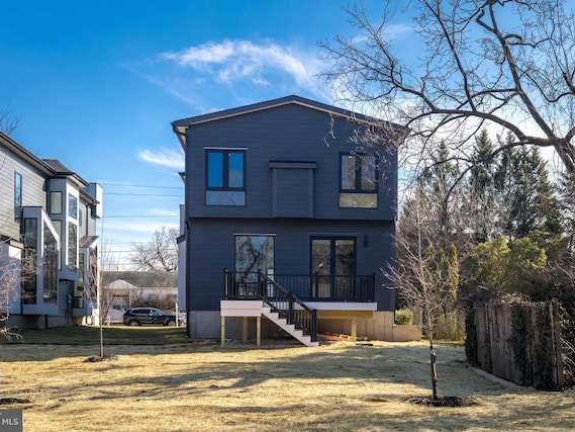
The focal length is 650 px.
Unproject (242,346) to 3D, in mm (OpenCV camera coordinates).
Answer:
(-1361, 3900, 19385)

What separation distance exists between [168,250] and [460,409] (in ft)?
218

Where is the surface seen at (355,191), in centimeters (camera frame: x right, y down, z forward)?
(232, -83, 2233)

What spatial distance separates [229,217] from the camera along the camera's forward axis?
71.6 ft

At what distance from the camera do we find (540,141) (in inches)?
458

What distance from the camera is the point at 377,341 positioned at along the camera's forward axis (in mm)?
21776

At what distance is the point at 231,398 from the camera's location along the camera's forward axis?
10.0m

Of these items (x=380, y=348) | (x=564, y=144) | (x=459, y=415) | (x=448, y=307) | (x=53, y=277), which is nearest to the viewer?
(x=459, y=415)

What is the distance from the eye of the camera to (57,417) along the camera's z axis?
27.8ft

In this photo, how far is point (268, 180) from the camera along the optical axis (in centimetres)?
2204

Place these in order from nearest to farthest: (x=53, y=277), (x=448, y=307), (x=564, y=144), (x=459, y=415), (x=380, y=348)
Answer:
1. (x=459, y=415)
2. (x=564, y=144)
3. (x=380, y=348)
4. (x=448, y=307)
5. (x=53, y=277)

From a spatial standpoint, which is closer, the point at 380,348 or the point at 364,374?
the point at 364,374

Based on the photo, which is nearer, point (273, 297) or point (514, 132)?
point (514, 132)

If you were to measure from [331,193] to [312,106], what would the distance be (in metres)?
3.04

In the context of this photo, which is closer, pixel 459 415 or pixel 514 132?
pixel 459 415

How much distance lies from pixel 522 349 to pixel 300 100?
41.7ft

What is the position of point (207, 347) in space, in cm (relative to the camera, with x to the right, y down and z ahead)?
(-236, 389, 1915)

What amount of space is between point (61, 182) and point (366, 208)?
1630 centimetres

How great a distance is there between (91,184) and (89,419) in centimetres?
3251

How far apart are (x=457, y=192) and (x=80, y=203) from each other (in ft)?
67.3

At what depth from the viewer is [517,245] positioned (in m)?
25.0

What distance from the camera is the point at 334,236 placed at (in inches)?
883

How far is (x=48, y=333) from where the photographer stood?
24838mm
